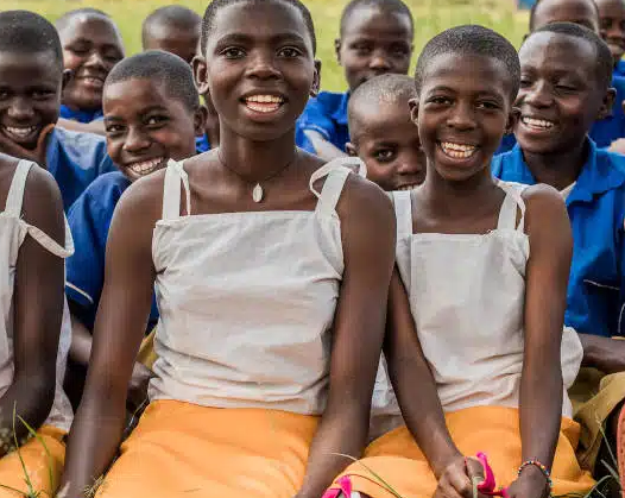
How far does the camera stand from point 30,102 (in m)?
3.79

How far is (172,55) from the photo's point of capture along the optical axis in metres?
3.84

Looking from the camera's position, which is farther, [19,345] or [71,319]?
[71,319]

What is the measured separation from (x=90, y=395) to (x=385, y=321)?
0.72m

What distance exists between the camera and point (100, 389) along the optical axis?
8.84 feet

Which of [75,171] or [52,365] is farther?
[75,171]

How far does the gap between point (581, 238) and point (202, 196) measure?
1.19 meters

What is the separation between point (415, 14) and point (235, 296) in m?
11.9

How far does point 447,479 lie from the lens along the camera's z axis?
246cm

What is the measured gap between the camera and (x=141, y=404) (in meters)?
2.99

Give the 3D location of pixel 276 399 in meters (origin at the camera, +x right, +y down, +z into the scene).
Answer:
(-0.08, 0.35, 2.72)

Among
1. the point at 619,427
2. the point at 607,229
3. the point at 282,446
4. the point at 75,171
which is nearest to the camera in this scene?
the point at 619,427

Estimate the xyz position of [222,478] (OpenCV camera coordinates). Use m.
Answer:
(-0.19, 0.50, 2.52)

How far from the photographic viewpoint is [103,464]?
8.66 feet

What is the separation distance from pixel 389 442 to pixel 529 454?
13.7 inches

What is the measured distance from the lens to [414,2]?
1806 centimetres

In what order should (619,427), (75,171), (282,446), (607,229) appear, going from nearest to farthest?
(619,427), (282,446), (607,229), (75,171)

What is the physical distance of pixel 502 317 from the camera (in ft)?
9.27

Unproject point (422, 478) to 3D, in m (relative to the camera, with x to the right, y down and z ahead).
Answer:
(0.24, 0.50, 2.53)

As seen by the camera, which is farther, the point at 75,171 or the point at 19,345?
the point at 75,171

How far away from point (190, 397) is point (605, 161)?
1492 mm

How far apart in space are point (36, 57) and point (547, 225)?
1809 mm

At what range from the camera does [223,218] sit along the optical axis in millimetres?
2761
